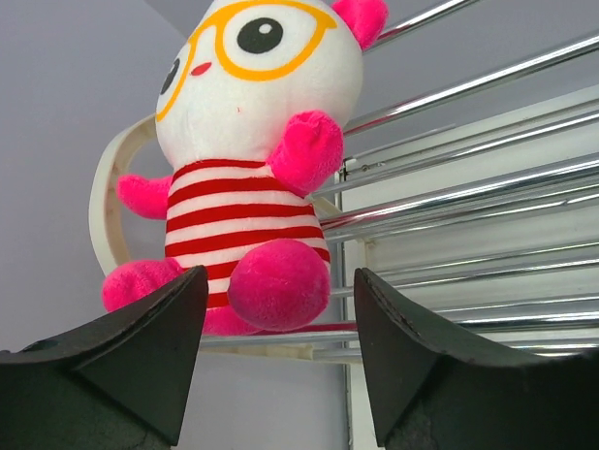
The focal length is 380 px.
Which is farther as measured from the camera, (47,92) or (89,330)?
(47,92)

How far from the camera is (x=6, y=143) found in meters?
0.236

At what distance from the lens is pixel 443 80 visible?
484 millimetres

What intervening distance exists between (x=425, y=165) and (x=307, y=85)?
445 mm

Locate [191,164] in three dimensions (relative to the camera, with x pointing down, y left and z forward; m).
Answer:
(-0.029, 0.051, 0.180)

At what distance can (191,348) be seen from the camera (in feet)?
0.413

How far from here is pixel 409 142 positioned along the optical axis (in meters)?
0.606

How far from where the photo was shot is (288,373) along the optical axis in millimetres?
451

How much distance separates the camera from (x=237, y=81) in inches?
6.73

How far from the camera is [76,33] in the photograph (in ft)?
0.967

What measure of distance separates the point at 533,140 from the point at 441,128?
0.411 feet

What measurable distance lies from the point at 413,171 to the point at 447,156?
5.2 cm

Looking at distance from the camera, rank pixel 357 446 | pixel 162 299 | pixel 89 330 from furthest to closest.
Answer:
pixel 357 446, pixel 162 299, pixel 89 330

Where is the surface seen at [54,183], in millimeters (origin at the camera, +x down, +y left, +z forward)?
(-28, 168, 258)

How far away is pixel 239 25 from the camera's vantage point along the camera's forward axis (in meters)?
0.179

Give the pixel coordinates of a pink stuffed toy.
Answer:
[253, 140]

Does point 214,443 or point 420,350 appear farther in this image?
point 214,443

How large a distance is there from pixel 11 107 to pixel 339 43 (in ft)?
0.708
